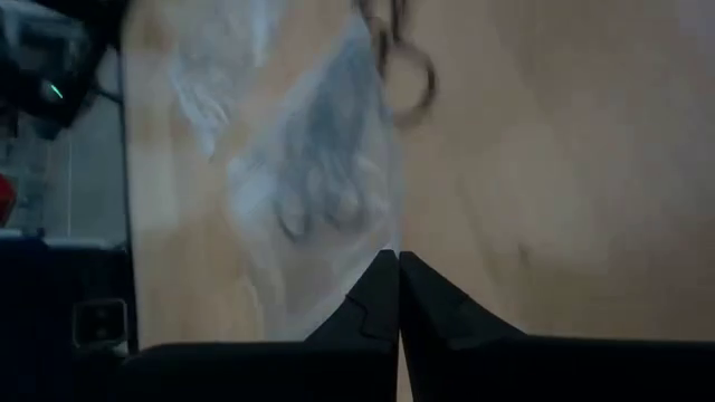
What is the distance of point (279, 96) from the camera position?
24.9cm

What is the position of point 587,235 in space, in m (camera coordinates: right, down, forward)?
(0.078, 0.011, 0.124)

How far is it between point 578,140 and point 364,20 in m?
0.133

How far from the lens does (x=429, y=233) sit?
0.164 meters

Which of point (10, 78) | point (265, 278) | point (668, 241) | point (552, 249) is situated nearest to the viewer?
point (668, 241)

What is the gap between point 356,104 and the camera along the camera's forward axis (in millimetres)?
201

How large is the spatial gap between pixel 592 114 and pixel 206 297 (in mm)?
283

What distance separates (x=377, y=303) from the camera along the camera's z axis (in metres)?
0.070

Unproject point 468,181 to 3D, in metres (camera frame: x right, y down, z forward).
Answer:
(0.046, -0.009, 0.154)

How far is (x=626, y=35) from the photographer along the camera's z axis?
122mm

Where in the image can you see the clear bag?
(360, 242)

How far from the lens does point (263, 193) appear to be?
0.251 meters

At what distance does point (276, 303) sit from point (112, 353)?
0.240m

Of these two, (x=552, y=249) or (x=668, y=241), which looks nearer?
(x=668, y=241)

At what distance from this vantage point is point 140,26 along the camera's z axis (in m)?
0.470

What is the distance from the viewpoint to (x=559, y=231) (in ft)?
0.425

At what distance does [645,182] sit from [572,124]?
0.030m
